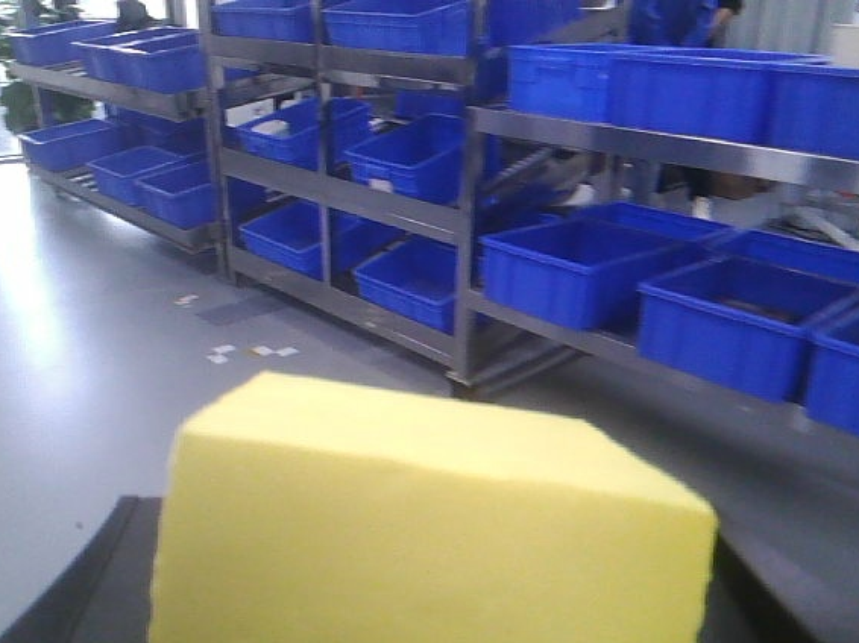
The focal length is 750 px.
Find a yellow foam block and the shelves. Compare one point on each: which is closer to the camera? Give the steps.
Yellow foam block: pixel (421, 531), depth ≈ 8.0 cm
Shelves: pixel (679, 150), depth ≈ 159.1 cm
Compare the depths: 8.0 < 159.1
Closer: yellow foam block
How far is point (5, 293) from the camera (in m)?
3.02
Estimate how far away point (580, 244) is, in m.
2.21
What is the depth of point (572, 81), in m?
1.84
